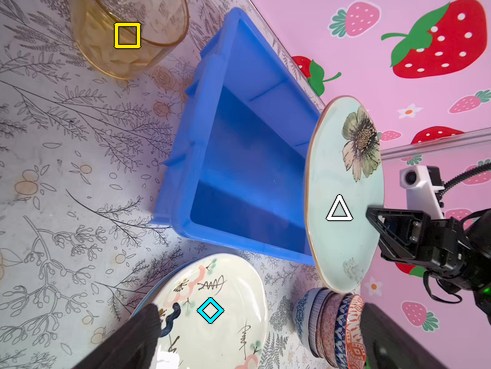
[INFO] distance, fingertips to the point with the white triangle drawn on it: 7.0 in
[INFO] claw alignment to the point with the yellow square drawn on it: 4.0 in left and 4.7 in up
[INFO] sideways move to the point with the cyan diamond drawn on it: 2.6 in left
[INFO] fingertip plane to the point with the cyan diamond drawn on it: 5.0 in
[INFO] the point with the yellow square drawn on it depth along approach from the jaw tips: 5.3 in
